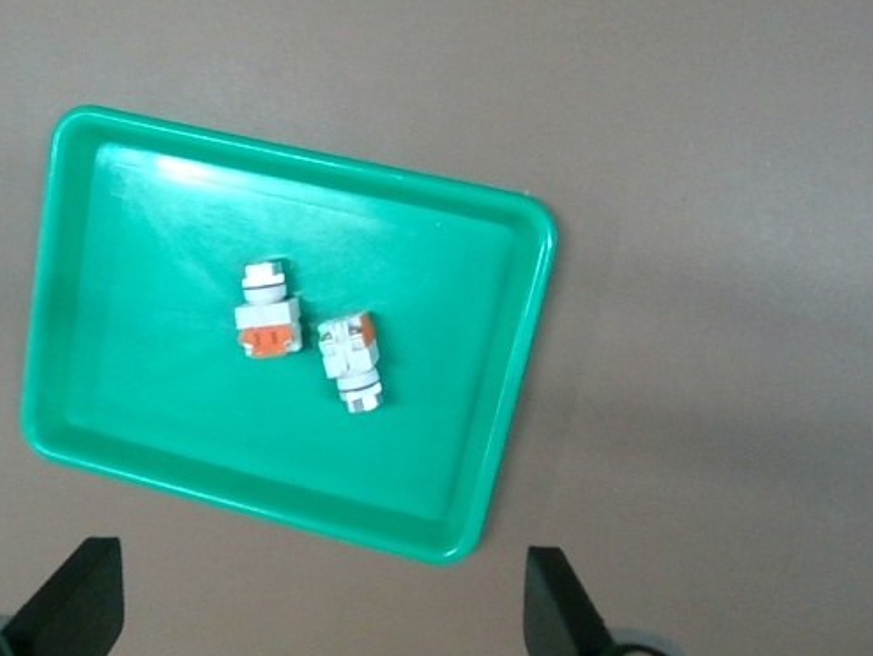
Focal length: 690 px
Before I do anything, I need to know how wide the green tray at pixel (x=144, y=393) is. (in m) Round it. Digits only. 0.34
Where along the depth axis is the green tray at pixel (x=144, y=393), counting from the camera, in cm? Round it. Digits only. 50
